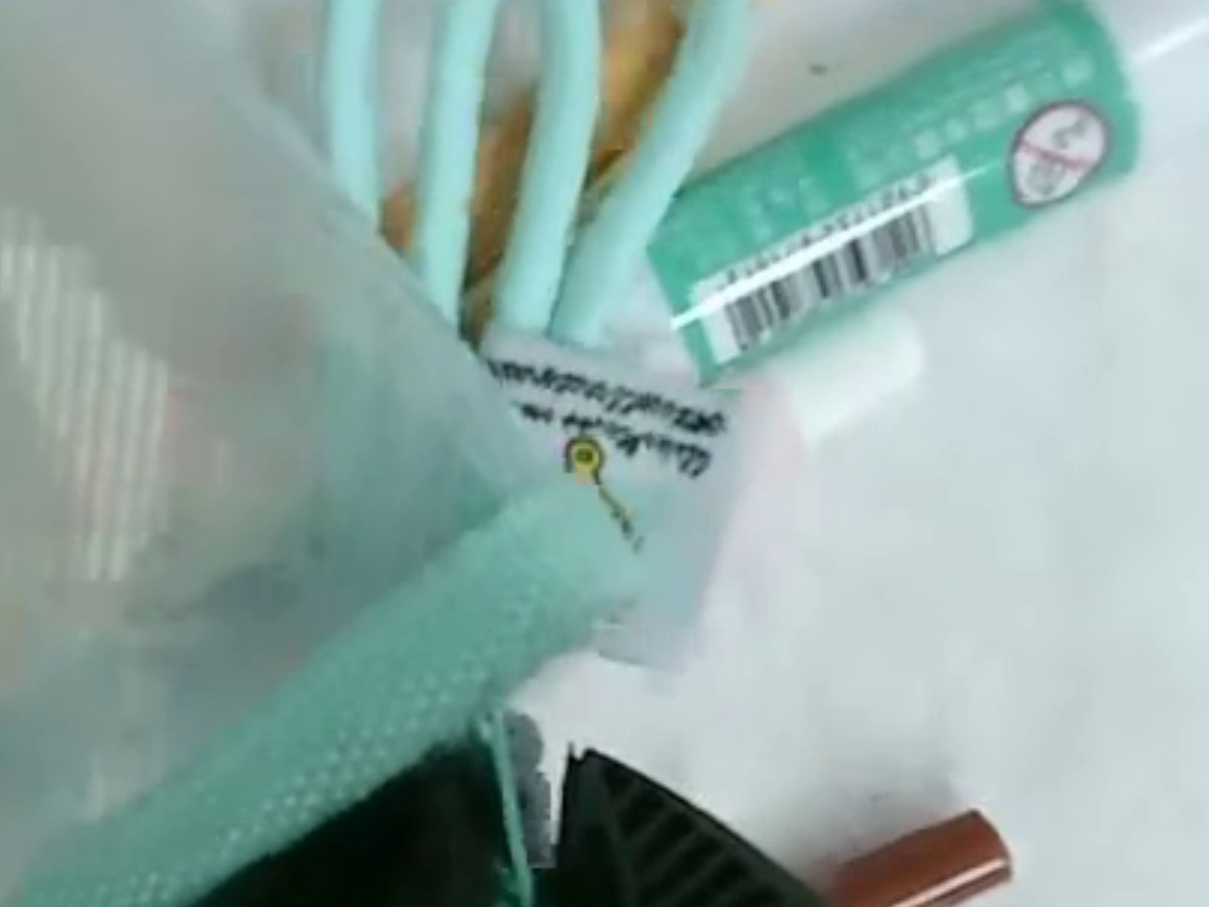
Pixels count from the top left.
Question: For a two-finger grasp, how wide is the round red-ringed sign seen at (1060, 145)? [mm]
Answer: Best guess: 13 millimeters.

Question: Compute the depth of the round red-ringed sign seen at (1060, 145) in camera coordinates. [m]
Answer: Around 0.152 meters.

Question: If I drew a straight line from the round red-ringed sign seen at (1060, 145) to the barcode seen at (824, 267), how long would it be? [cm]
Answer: roughly 3.0 centimeters

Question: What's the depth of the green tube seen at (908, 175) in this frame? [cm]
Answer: 15.1 centimeters from the camera.

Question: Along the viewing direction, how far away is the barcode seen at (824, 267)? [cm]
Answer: Looks like 15.3 centimeters.

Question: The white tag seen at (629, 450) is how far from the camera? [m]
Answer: Roughly 0.152 meters.

